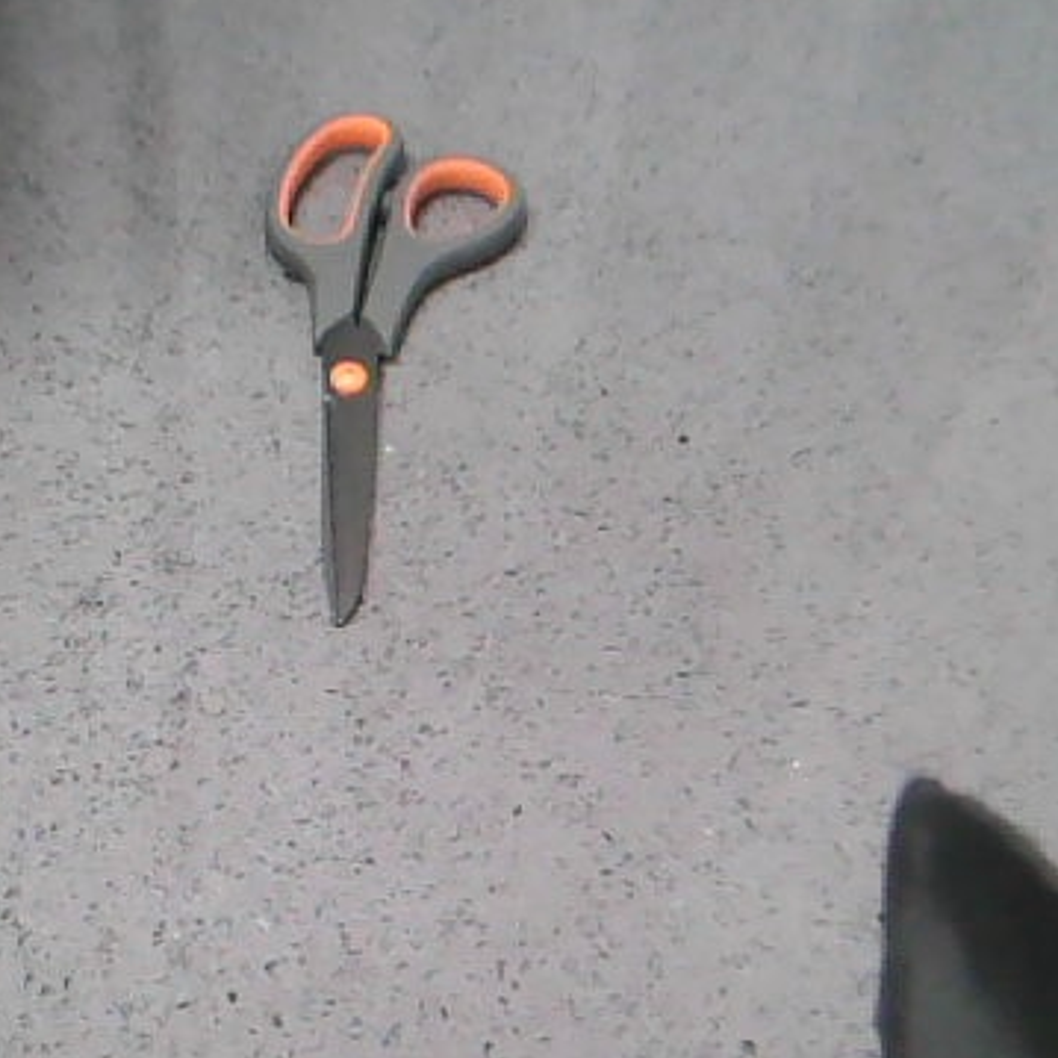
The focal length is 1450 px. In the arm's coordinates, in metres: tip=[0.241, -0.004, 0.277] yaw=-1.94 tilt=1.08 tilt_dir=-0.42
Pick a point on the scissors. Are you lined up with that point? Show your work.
Scissors: at (366, 275)
Where the gripper would land if lowered straight down: below the picture
Gap right in the picture ≈ -0.002 m
Gap up in the picture ≈ 0.292 m
Picture right, in the arm's axes = (cos(yaw), sin(yaw)) = (cos(-1.94), sin(-1.94)) = (-0.361, -0.933)
Picture up, in the arm's axes = (-sin(yaw), cos(yaw)) = (0.933, -0.361)
Move = gap right × picture right + gap up × picture up = -0.002 × (-0.361, -0.933) + 0.292 × (0.933, -0.361) = (0.273, -0.104) m
Goal = tip + move = (0.241, -0.004) + (0.273, -0.104) = (0.514, -0.108) m
Length of the move = √(0.273² + (-0.104)²) = 0.292 m
Lined up (within 0.02 m)? 0.292 ≥ 0.02, so no
